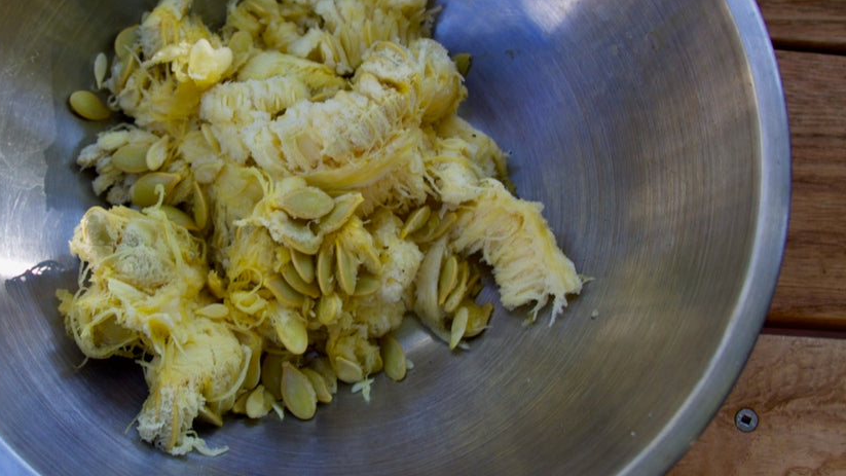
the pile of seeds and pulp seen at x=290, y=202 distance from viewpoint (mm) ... 370
